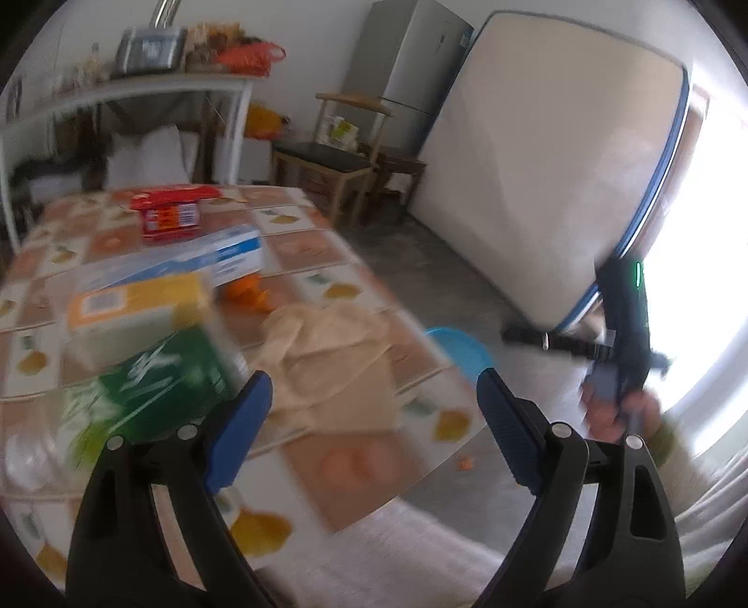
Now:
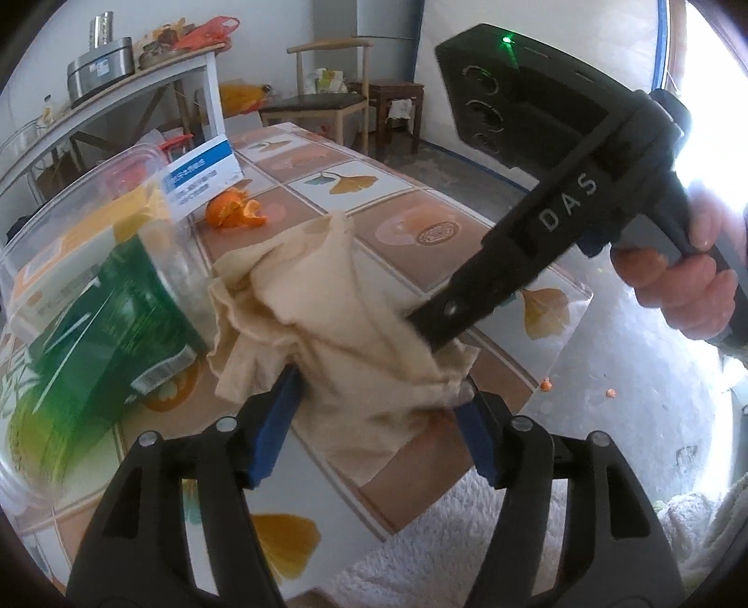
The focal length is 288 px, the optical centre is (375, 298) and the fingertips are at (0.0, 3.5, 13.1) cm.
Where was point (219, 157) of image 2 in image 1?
[250, 248]
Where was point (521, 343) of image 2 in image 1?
[426, 442]
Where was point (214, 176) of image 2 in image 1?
[242, 262]
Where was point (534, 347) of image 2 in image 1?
[435, 446]
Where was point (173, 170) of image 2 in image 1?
[214, 250]
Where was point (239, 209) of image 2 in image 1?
[253, 293]
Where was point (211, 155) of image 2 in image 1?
[245, 245]
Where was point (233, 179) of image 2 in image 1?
[256, 268]
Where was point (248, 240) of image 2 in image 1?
[258, 323]
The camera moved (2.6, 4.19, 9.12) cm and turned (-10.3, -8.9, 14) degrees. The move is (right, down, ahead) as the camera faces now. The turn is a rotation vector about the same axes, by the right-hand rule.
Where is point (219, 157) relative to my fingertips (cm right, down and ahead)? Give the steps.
Same point in image 1: (250, 248)
Lens distortion: too large to triangulate
Depth ≈ 18.8 cm
Right of the camera ≈ -12.7 cm
Down from the camera ≈ -11.5 cm
Offset = (right, down, depth) − fingertips = (-12.7, -11.5, 18.8) − (0.0, 3.5, 13.1) = (-12.7, -15.0, 5.7) cm
Is that point where the fingertips would close? no
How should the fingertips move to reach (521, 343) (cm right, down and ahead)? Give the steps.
Same point in image 1: (426, 442)
Lens distortion: noticeable, but triangulation still works here
Without the rotation = (426, 442) rotated by (10.3, 8.9, -14) degrees = (496, 366)
Parallax in x = 496 − 521 = -25 px
Pixels from centre = 496 − 375 = 121 px
Depth = (focal length × move right − pixels from centre × move ahead) / parallax = (288 × 2.6 − 121 × 9.12) / (-25) = (748.8 − 1103.52) / (-25) = -354.72 / (-25) = 14.2 cm
Right of the camera ≈ 7.9 cm
Down from the camera ≈ 2.4 cm
Offset = (right, down, depth) − fingertips = (7.9, 2.4, 14.2) − (0.0, 3.5, 13.1) = (7.9, -1.1, 1.1) cm
Is that point where the fingertips would close? no
